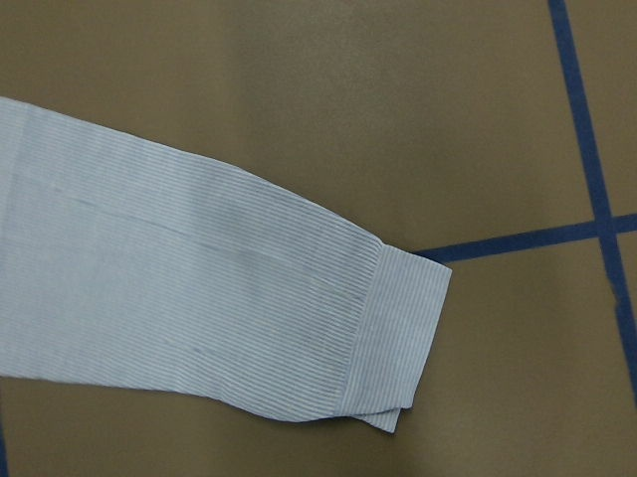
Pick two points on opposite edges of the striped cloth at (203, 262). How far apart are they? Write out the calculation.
Real size ≈ 14.9 cm
Edges: (167, 389), (231, 165)
Size in the image = √((231 − 167)² + (389 − 165)²) = 233 px
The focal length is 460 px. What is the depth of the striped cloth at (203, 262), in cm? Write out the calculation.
Distance = focal length × real size ÷ size in the image = 460 × 14.9 ÷ 233 = 29.4 cm
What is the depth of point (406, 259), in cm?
27.6
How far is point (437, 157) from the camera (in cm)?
28.1
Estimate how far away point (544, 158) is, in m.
0.27
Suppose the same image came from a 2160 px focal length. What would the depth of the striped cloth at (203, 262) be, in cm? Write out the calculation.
Distance = focal length × real size ÷ size in the image = 2160 × 14.9 ÷ 233 = 138.1 cm
